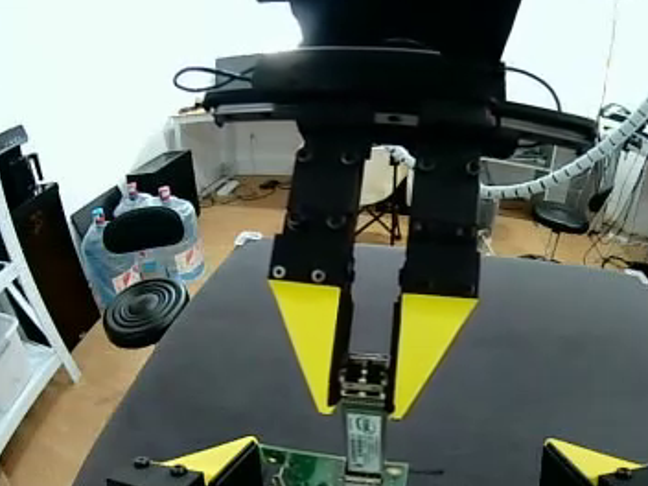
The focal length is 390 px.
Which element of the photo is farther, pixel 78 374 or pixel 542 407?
pixel 78 374

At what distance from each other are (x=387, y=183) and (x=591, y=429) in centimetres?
162.6

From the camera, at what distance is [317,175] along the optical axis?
0.125 metres

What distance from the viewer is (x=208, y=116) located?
2.507 m

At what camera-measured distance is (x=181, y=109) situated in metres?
2.656

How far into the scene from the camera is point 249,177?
11.096 feet

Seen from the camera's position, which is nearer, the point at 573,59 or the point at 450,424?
the point at 450,424

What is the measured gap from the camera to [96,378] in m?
1.396

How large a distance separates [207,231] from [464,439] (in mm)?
2452

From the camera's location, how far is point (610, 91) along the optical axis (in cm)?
214.4

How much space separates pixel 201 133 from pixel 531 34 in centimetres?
260.6

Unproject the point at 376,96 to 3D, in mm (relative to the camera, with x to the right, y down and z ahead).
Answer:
(15, -47, 118)

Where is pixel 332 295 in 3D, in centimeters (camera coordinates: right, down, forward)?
(0.3, 1.6, 12.0)

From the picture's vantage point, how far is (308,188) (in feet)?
0.411

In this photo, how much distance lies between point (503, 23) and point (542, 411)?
1.137 feet

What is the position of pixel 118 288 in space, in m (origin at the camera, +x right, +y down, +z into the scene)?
(-1.048, 0.183, 1.758)

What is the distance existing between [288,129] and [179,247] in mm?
1657

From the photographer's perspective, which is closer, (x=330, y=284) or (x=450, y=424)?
(x=330, y=284)

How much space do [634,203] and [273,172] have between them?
2.846 meters

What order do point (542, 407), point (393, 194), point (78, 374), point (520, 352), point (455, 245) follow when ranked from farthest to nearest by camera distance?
point (393, 194), point (78, 374), point (520, 352), point (542, 407), point (455, 245)

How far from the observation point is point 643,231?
207.4 cm

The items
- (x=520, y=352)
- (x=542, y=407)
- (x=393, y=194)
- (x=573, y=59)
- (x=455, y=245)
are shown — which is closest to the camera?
(x=455, y=245)

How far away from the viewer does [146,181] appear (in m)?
2.147
